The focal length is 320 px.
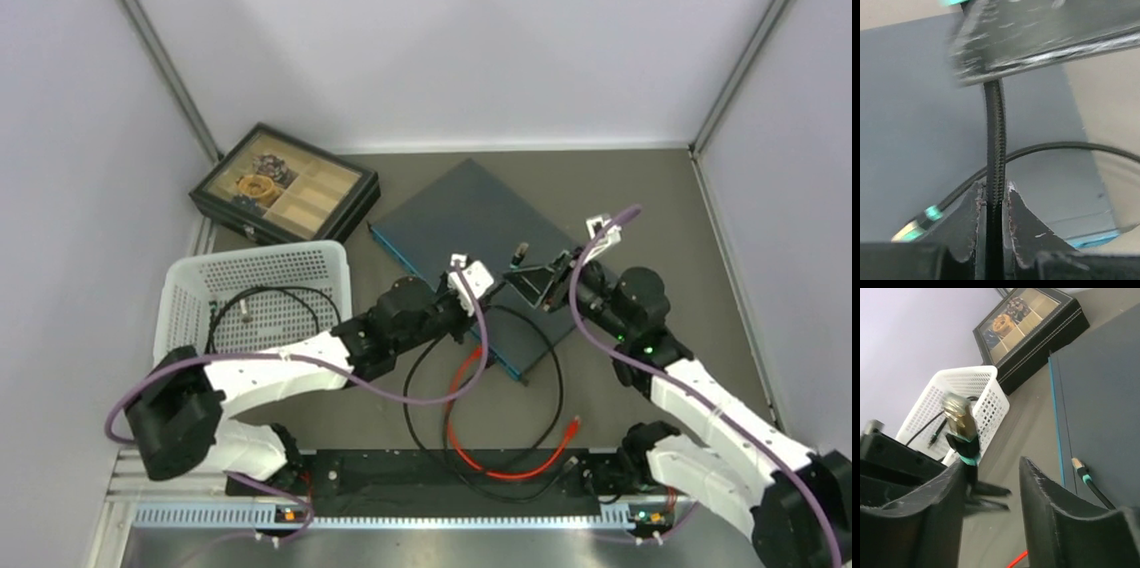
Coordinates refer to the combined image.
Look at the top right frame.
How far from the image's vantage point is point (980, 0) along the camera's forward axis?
8.7 centimetres

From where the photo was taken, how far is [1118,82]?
0.379m

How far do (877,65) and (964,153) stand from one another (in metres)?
0.154

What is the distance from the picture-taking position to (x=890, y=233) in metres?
0.271

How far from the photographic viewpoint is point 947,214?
10.86 inches

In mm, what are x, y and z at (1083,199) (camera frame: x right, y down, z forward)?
(71, 51, 275)

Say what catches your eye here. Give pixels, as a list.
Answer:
- black cable [995, 131]

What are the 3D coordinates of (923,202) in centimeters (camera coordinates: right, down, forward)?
(-6.8, 5.6, 28.2)

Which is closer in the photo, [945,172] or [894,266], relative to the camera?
[894,266]

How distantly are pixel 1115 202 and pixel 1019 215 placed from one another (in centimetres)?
24.2

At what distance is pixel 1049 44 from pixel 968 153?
218mm

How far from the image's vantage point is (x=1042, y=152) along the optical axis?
0.977 feet

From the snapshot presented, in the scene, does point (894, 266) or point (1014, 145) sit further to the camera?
point (1014, 145)

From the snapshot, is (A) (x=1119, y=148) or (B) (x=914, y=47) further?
(B) (x=914, y=47)

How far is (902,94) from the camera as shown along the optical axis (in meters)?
0.339

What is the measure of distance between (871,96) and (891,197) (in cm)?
11.9

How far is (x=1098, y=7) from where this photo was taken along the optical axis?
3.56 inches

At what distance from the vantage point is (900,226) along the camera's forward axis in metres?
0.273
